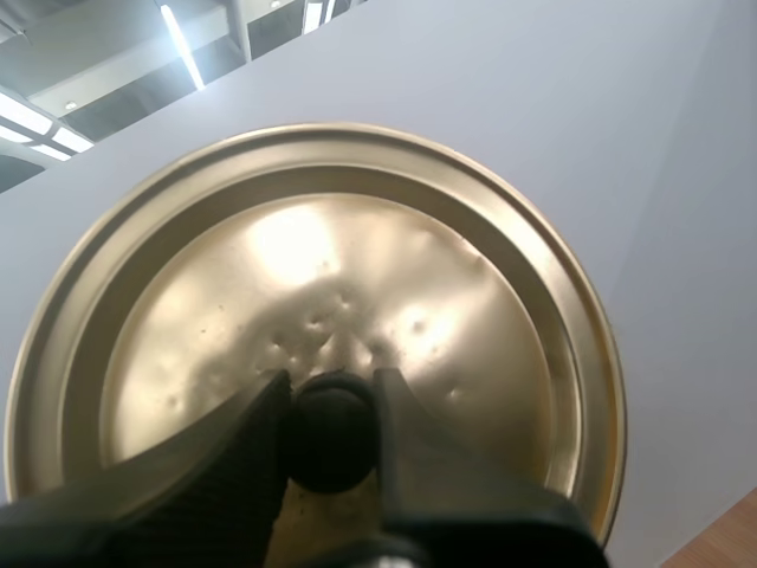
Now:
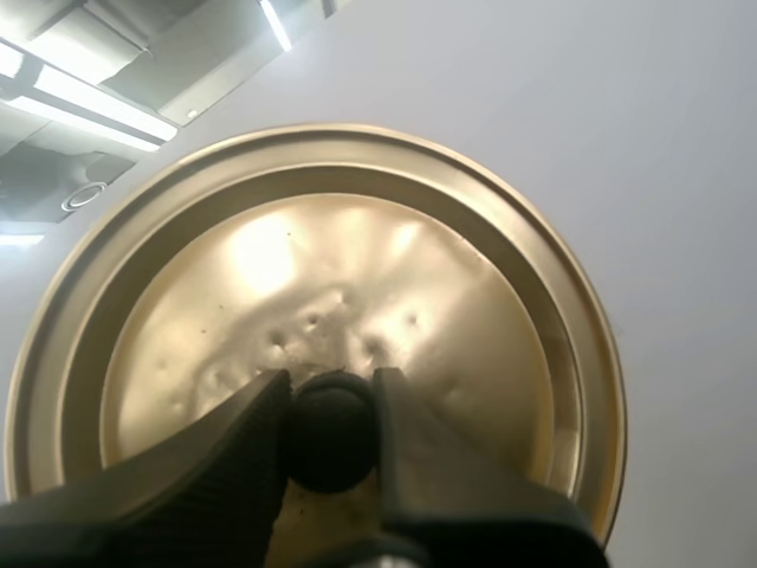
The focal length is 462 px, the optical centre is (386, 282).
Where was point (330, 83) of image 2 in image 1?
[226, 121]
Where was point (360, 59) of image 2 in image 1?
[253, 105]
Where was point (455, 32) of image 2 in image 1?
[333, 94]
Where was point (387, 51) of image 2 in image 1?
[276, 101]
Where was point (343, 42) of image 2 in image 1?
[240, 89]
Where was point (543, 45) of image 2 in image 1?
[399, 113]
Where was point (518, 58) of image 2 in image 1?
[380, 121]
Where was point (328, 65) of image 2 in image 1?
[225, 106]
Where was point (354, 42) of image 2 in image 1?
[249, 90]
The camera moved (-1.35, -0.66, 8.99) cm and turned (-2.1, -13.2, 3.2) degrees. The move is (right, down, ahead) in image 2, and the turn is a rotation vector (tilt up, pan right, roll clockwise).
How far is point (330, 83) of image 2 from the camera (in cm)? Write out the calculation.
Match in image 1: (226, 121)
Lens distortion: small
With the camera's turn undone = (226, 121) rotated by (2.1, 13.2, -3.2) degrees = (328, 117)
Parallax in y = 117 - 83 = 34 px
Pixels from centre = 117 - 282 = -165 px
Depth = (focal length × move down - pixels from centre × move ahead) / parallax = (462 × (-0.66) - (-165) × 8.99) / 34 = (-304.92 - (-1483.35)) / 34 = 1178.43 / 34 = 34.7 cm
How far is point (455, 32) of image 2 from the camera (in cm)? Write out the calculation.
Match in image 1: (333, 94)
Lens distortion: small
With the camera's turn undone = (333, 94) rotated by (2.1, 13.2, -3.2) degrees = (429, 75)
Parallax in y = 75 - 32 = 43 px
Pixels from centre = 75 - 282 = -207 px
Depth = (focal length × move down - pixels from centre × move ahead) / parallax = (462 × (-0.66) - (-207) × 8.99) / 43 = (-304.92 - (-1860.93)) / 43 = 1556.01 / 43 = 36.2 cm
